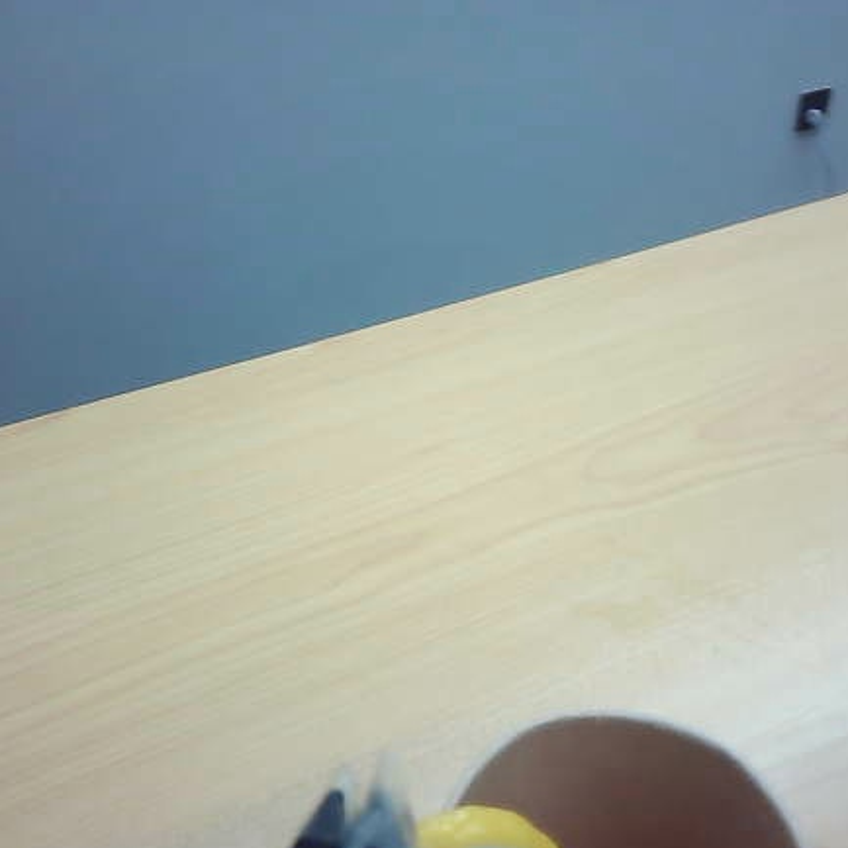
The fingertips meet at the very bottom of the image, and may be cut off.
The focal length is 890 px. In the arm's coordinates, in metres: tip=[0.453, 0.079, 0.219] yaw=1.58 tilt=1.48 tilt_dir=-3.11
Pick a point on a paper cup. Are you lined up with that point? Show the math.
Paper cup: at (719, 803)
Going straight down, the gripper lands: below the picture
Gap right in the picture ≈ 0.058 m
Gap up in the picture ≈ 0.065 m
Picture right, in the arm's axes = (cos(yaw), sin(yaw)) = (cos(1.58), sin(1.58)) = (-0.009, 1.000)
Picture up, in the arm's axes = (-sin(yaw), cos(yaw)) = (-1.000, -0.009)
Move = gap right × picture right + gap up × picture up = 0.058 × (-0.009, 1.000) + 0.065 × (-1.000, -0.009) = (-0.066, 0.057) m
New position = tip + move = (0.453, 0.079) + (-0.066, 0.057) = (0.387, 0.136) m
Distance to move = √((-0.066)² + 0.057²) = 0.087 m
Lined up (within 0.02 m)? 0.087 ≥ 0.02, so no
